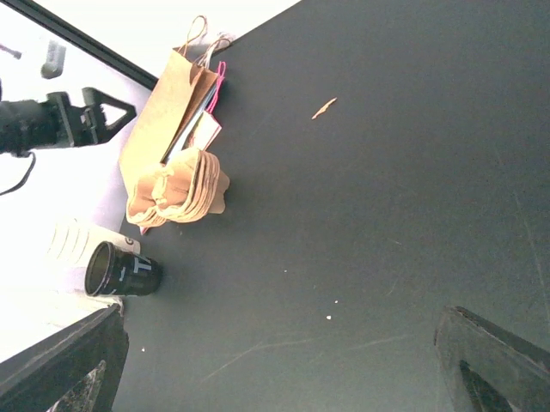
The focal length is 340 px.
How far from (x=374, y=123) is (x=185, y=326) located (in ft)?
1.26

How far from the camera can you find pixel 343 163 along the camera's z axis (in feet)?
1.27

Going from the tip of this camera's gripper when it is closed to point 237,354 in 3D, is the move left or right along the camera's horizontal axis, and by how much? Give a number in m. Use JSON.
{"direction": "left", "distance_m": 0.044}

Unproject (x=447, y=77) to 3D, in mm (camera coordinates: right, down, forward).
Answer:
(175, -129, 331)

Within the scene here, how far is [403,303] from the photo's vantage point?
29.3cm

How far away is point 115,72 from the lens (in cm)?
86.4

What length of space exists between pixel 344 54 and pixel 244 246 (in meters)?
0.29

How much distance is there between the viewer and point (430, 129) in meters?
0.33

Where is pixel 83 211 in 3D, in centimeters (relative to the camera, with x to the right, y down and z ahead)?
(-44.8, 1.1, 79.8)

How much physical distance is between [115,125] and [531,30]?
45.3 cm

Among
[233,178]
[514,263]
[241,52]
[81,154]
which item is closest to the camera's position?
[514,263]

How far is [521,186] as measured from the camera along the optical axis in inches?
10.19

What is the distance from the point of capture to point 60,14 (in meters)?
0.74

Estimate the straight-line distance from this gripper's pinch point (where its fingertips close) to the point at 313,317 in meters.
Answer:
0.27

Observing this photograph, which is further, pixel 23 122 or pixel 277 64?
pixel 277 64

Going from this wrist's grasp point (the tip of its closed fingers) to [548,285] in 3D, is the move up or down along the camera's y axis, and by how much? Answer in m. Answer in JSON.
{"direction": "down", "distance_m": 0.021}

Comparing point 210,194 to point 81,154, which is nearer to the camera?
point 210,194

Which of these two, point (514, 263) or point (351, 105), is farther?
point (351, 105)

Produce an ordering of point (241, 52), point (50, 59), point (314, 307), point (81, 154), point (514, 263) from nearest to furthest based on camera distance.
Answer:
point (514, 263) → point (314, 307) → point (50, 59) → point (241, 52) → point (81, 154)

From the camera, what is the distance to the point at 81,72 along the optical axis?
80.8 cm

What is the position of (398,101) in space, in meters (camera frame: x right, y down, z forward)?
(0.137, -0.114, 0.362)

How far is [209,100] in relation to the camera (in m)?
0.63

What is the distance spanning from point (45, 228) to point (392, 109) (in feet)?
1.91

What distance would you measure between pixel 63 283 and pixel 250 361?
0.58 metres

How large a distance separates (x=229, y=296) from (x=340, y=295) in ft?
0.56

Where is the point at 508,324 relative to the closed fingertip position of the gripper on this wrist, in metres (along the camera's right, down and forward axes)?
(0.167, 0.051, 0.143)

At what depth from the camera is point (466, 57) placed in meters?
0.32
